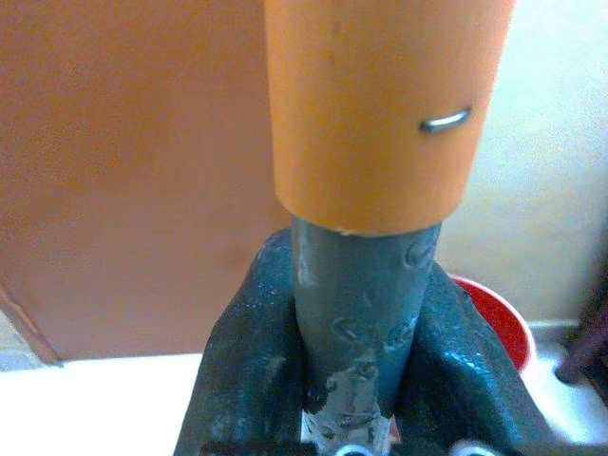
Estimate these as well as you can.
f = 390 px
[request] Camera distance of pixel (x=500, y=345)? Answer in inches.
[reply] Close to 2.4 inches.
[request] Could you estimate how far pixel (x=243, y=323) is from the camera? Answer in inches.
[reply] I'd estimate 2.4 inches.
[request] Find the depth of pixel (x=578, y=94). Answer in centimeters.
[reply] 60.7 centimeters.
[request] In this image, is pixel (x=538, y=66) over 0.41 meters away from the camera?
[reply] yes
